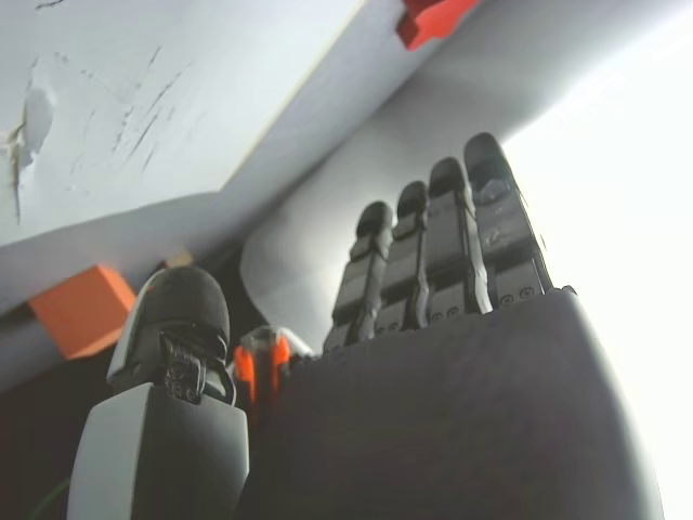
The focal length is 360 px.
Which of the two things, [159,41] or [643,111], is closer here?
[159,41]

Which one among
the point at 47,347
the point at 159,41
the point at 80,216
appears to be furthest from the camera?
the point at 47,347

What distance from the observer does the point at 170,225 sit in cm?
31.4

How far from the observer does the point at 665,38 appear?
23.4 centimetres

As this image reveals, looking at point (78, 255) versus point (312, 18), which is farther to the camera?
point (78, 255)

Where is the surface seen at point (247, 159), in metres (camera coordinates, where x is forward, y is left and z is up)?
(0.281, 0.097, 0.092)

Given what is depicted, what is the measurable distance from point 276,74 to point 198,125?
5.0 cm

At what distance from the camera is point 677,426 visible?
1.144 feet

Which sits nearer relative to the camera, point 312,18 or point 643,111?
point 312,18

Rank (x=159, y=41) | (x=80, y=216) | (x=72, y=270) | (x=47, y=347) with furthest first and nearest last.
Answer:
(x=47, y=347), (x=72, y=270), (x=80, y=216), (x=159, y=41)

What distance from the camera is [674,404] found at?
1.133 feet

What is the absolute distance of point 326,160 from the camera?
0.41 metres

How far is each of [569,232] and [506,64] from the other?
0.516ft

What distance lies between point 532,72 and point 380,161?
16.3cm

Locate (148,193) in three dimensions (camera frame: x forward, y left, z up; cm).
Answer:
(23.1, 14.4, 5.4)

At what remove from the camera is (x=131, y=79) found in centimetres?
13.7

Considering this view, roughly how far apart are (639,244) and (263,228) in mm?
439

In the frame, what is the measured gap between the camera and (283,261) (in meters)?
0.51

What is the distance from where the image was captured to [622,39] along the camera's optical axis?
0.24 metres

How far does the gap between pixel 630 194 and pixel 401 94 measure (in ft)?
0.73

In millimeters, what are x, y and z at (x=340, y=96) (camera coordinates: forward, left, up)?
(278, 23, 140)

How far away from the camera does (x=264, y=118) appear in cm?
23.2

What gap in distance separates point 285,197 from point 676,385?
470 mm
